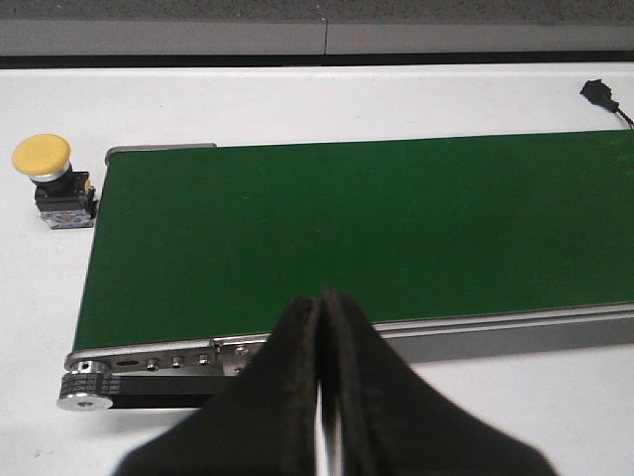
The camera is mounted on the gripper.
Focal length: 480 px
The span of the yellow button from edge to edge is 1.5 in.
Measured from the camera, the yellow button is 13.6 in away.
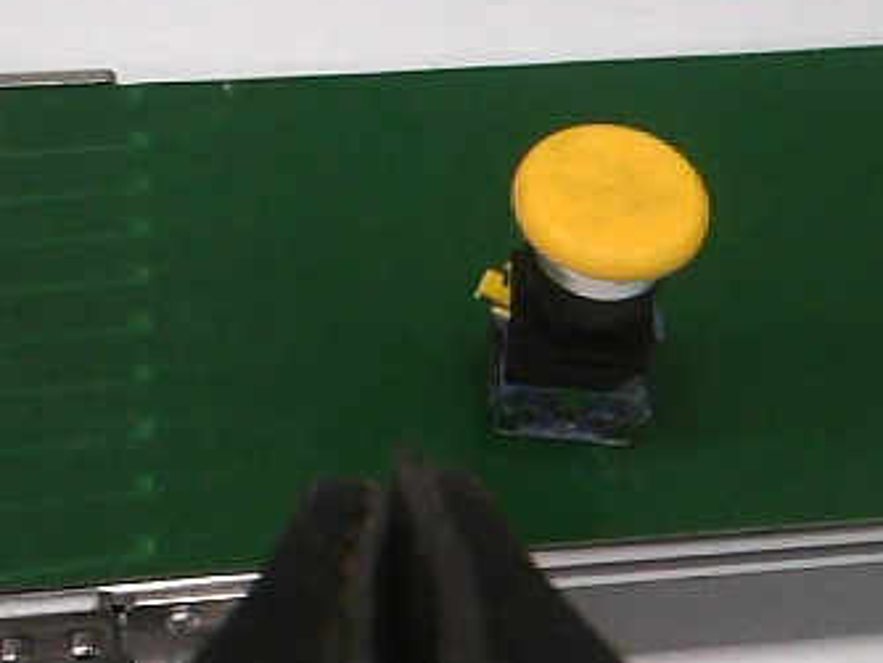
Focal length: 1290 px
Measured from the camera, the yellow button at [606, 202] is 10.1 in away.
